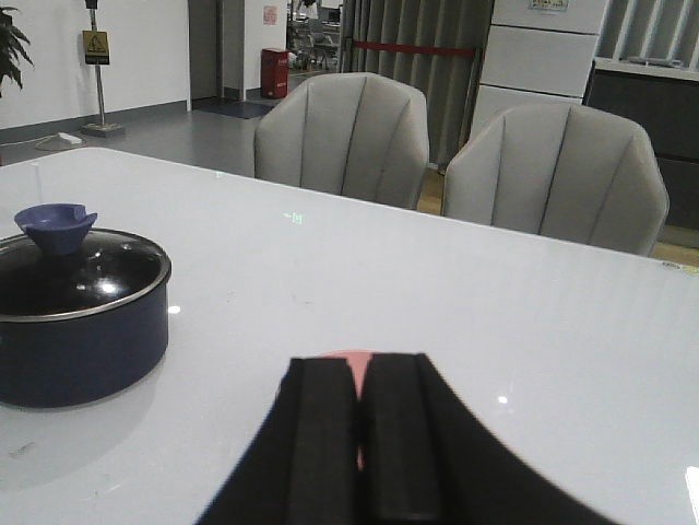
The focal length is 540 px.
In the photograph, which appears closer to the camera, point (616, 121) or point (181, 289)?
point (181, 289)

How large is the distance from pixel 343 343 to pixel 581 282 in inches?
15.22

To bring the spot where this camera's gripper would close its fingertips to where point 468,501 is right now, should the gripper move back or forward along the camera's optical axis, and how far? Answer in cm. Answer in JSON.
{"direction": "back", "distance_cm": 4.7}

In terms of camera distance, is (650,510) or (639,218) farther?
(639,218)

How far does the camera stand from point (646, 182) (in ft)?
3.742

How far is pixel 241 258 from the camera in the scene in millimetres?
728

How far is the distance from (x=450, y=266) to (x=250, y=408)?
39.8 cm

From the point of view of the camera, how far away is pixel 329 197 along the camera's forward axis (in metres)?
1.001

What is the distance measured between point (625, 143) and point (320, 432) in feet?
4.303

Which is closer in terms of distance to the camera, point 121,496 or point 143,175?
point 121,496

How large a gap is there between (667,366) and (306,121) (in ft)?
3.560

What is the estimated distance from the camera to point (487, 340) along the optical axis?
0.595 meters

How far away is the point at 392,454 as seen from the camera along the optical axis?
0.080 meters

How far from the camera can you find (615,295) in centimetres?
72.7

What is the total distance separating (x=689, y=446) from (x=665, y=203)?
784 mm

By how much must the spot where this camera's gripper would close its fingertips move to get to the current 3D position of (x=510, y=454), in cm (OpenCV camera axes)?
(2.1, -0.2, -3.7)

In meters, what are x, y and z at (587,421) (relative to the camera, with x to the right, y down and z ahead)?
(0.216, 0.154, 0.487)

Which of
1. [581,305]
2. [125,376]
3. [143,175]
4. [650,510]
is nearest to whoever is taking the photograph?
[650,510]

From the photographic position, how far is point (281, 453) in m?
0.081

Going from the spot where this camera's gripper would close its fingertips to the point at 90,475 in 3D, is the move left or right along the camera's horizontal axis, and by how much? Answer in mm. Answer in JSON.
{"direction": "left", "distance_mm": 184}

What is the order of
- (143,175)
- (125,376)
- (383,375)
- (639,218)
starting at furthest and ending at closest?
(639,218) → (143,175) → (125,376) → (383,375)

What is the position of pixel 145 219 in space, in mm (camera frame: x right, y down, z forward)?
(-305, -47, 823)

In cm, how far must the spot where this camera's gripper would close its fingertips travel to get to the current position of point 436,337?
49.0

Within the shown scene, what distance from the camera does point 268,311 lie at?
0.607m

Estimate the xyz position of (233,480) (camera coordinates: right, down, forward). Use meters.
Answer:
(-0.016, 0.032, 0.076)

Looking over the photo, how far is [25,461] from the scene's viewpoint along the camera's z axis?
388 millimetres

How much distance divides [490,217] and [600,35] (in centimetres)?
188.9
